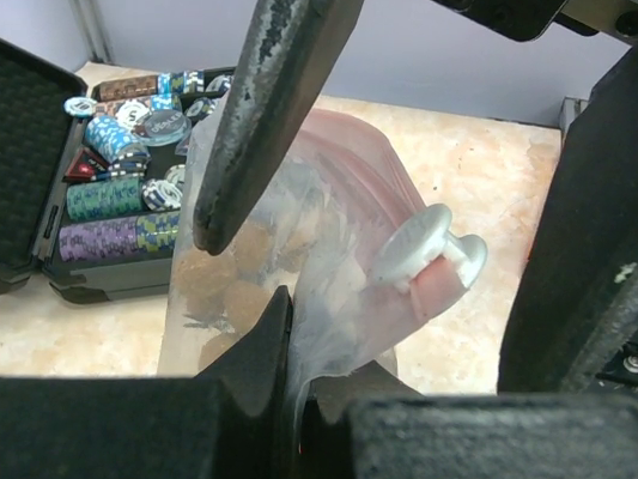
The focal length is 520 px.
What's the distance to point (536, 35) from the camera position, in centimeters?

11.4 cm

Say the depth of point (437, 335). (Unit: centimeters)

44.7 cm

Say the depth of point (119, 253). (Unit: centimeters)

44.4 cm

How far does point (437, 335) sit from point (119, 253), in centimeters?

28.4 cm

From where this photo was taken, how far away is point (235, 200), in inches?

3.3 in

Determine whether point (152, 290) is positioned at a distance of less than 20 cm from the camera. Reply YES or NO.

NO

